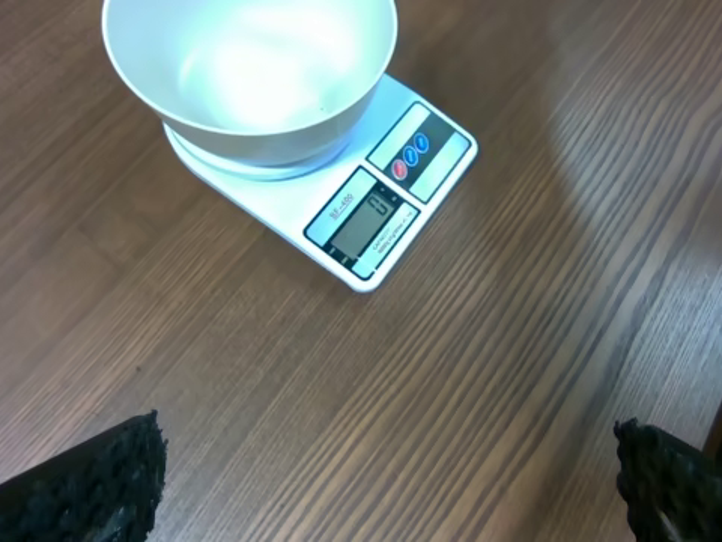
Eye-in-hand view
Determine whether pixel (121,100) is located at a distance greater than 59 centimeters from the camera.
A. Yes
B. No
B.
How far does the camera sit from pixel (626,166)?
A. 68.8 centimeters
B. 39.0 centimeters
B.
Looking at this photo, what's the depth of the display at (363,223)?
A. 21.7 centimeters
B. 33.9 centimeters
B.
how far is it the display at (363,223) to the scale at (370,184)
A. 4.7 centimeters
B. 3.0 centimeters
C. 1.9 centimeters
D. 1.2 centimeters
B.
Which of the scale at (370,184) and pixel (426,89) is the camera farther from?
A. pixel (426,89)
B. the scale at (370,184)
A.
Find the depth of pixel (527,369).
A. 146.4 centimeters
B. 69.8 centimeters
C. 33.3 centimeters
C.
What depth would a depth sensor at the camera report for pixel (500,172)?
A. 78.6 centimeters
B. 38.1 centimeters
B.
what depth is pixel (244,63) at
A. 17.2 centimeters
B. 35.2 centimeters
B.
